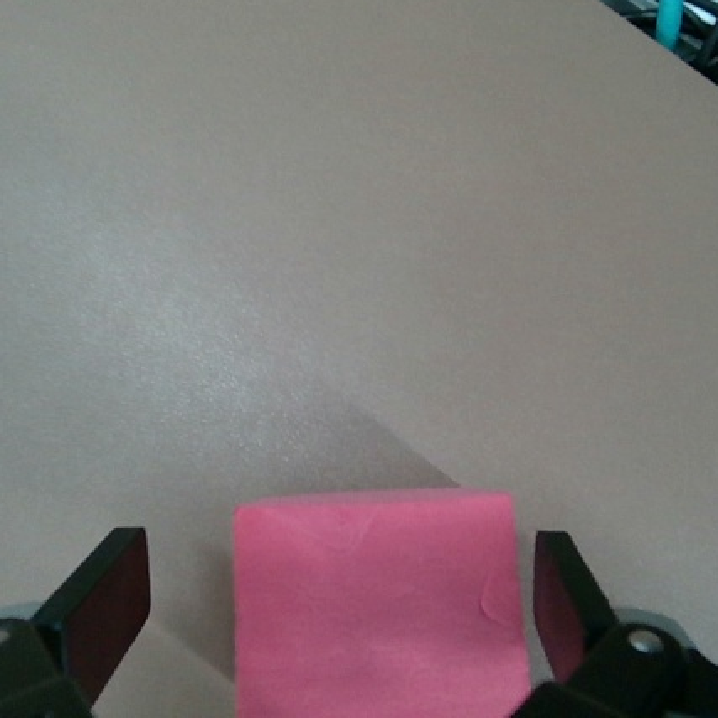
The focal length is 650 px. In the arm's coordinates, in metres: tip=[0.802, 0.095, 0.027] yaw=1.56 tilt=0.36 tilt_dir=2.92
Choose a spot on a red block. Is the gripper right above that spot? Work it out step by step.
Red block: pixel (377, 601)
Spot straight below the gripper: (341, 568)
Offset right in the picture: about 0.007 m
Offset up in the picture: about -0.004 m
Picture right, in the arm's axes = (cos(yaw), sin(yaw)) = (cos(1.56), sin(1.56)) = (0.011, 1.000)
Picture up, in the arm's axes = (-sin(yaw), cos(yaw)) = (-1.000, 0.011)
Move = offset right * picture right + offset up * picture up = 0.007 * (0.011, 1.000) + (-0.004) * (-1.000, 0.011) = (0.004, 0.007) m
Goal = tip + move = (0.802, 0.095) + (0.004, 0.007) = (0.806, 0.102) m
Length of the move = sqrt(0.004^2 + 0.007^2) = 0.008 m
Lined up (within 0.02 m)? 0.008 < 0.02, so yes
